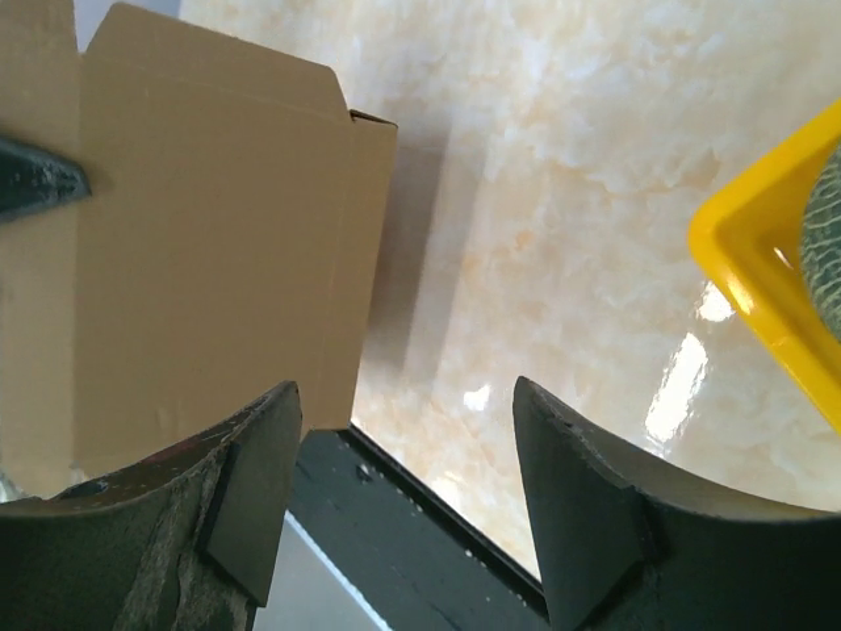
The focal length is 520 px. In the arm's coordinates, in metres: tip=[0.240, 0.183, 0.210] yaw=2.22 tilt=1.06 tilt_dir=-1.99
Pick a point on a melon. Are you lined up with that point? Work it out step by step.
Melon: at (821, 217)
Going straight down, the gripper lands at: (634, 354)
Gap right in the image ≈ 0.091 m
Gap up in the image ≈ 0.054 m
Image right, in the arm's axes = (cos(yaw), sin(yaw)) = (cos(2.22), sin(2.22)) = (-0.605, 0.797)
Image up, in the arm's axes = (-sin(yaw), cos(yaw)) = (-0.797, -0.605)
Move = gap right × image right + gap up × image up = 0.091 × (-0.605, 0.797) + 0.054 × (-0.797, -0.605) = (-0.098, 0.040) m
Goal = tip + move = (0.240, 0.183) + (-0.098, 0.040) = (0.142, 0.223) m
Distance to move = √((-0.098)² + 0.040²) = 0.106 m
Lined up (within 0.02 m)? 0.106 ≥ 0.02, so no
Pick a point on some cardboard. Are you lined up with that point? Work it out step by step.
Cardboard: at (208, 279)
Going straight down, the gripper lands at: (634, 354)
Gap right in the image ≈ -0.157 m
Gap up in the image ≈ 0.040 m
Image right, in the arm's axes = (cos(yaw), sin(yaw)) = (cos(2.22), sin(2.22)) = (-0.605, 0.797)
Image up, in the arm's axes = (-sin(yaw), cos(yaw)) = (-0.797, -0.605)
Move = gap right × image right + gap up × image up = -0.157 × (-0.605, 0.797) + 0.040 × (-0.797, -0.605) = (0.063, -0.149) m
Goal = tip + move = (0.240, 0.183) + (0.063, -0.149) = (0.303, 0.034) m
Distance to move = √(0.063² + (-0.149)²) = 0.162 m
Lined up (within 0.02 m)? 0.162 ≥ 0.02, so no
